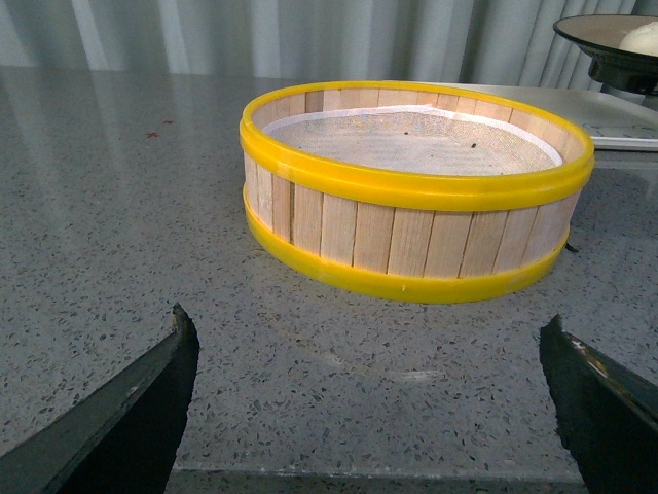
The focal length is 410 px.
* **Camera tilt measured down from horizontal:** 32°
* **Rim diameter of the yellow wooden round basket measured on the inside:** 0.217 metres
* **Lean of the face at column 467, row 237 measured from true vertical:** 1°
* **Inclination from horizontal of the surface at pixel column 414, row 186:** 62°
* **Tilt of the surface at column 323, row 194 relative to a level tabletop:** 82°
